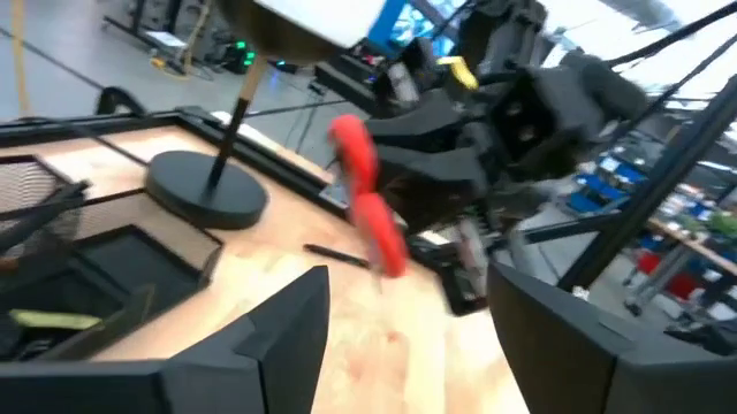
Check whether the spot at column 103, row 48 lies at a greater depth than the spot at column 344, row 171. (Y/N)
Y.

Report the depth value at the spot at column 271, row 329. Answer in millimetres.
67 mm.

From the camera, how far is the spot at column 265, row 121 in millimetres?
3574 mm.

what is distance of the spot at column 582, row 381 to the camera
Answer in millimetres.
65 mm.

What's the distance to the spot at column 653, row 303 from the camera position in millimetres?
4369 mm.

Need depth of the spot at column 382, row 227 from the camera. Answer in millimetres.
145 mm.

